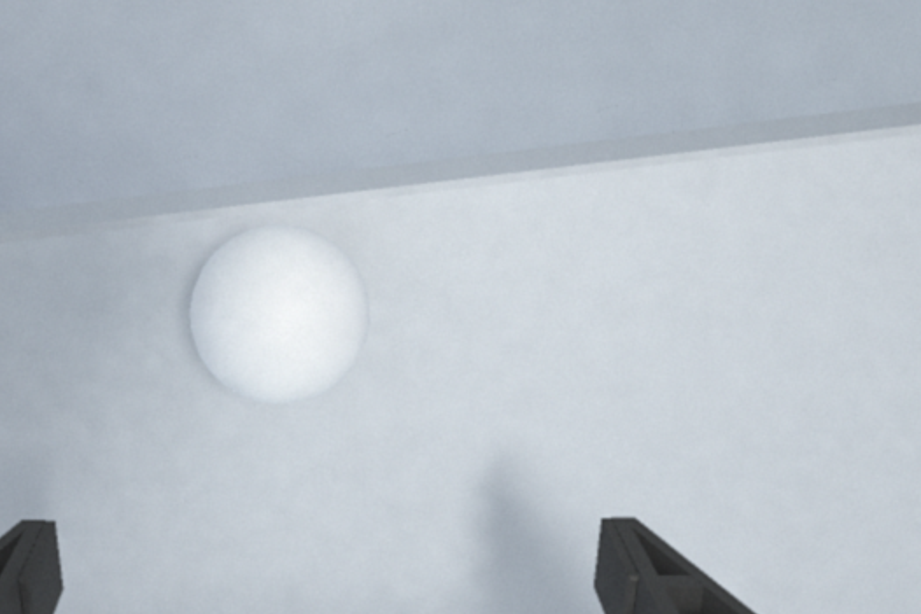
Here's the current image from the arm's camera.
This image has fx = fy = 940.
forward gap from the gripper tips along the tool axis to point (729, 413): 92 mm
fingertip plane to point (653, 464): 92 mm
